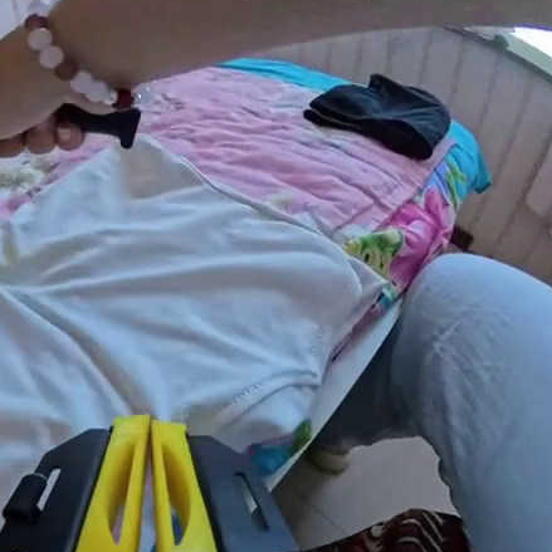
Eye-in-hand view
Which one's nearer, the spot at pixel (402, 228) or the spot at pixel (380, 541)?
spot at pixel (380, 541)
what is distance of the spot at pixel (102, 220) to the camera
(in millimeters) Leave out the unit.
337
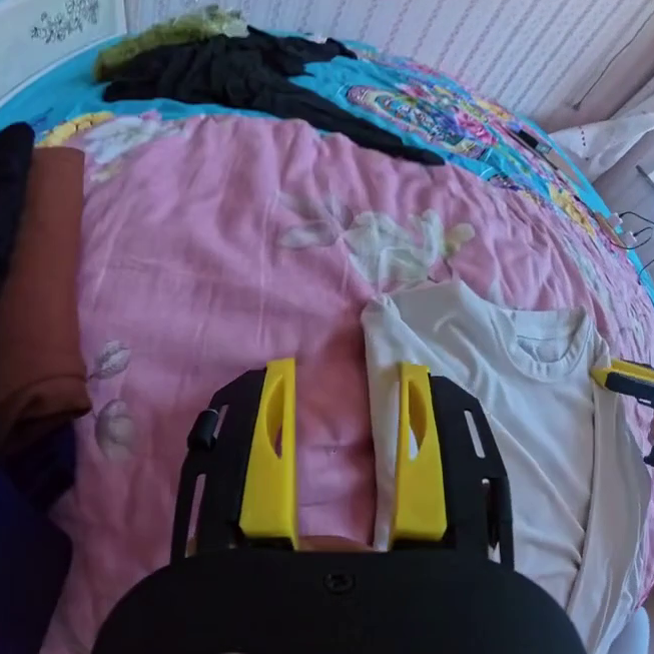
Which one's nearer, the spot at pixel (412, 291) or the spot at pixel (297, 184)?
spot at pixel (412, 291)
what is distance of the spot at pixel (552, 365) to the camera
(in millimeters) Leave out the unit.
279
